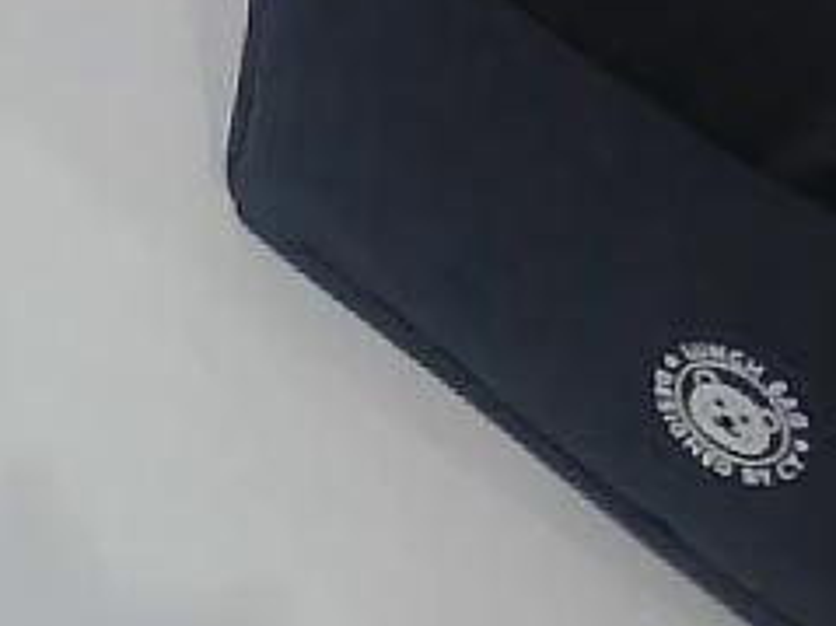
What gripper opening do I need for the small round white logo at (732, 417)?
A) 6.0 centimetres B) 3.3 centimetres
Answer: B
